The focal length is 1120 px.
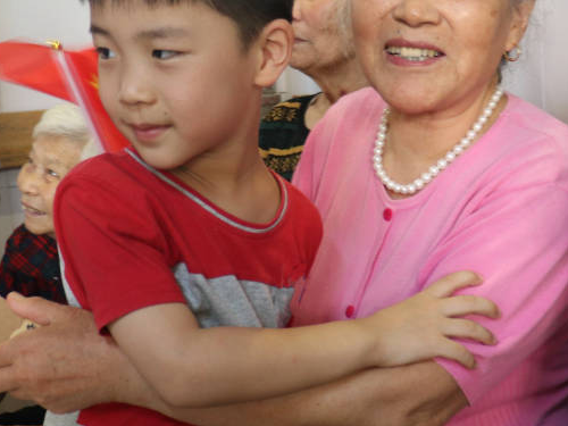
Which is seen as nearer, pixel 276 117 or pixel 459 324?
pixel 459 324

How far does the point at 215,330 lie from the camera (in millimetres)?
1176

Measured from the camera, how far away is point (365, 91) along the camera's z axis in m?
1.83

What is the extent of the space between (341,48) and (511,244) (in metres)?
1.11

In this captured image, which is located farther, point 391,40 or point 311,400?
point 391,40

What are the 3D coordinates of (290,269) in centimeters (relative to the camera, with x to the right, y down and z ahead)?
(1, 7, 139)

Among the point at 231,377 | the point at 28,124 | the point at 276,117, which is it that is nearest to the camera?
the point at 231,377

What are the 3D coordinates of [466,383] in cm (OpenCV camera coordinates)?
(22, 20, 131)

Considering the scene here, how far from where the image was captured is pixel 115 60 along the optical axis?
1265mm

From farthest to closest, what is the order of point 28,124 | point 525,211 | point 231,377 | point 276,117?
point 28,124, point 276,117, point 525,211, point 231,377

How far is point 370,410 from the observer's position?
1292mm

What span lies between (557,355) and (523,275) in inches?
8.2

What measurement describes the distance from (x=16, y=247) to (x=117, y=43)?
159cm

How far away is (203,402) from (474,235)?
1.40 ft

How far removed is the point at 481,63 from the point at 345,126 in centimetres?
31

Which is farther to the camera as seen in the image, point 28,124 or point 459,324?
point 28,124

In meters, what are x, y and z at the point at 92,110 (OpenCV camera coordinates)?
(-0.26, -0.14, 1.57)

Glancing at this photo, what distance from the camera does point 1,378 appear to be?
1.38 m

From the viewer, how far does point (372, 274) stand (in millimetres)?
1533

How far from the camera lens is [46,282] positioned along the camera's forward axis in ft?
8.70

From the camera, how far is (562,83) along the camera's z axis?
2.16 meters

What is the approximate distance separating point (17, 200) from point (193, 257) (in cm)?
298

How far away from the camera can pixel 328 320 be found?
1.58 meters
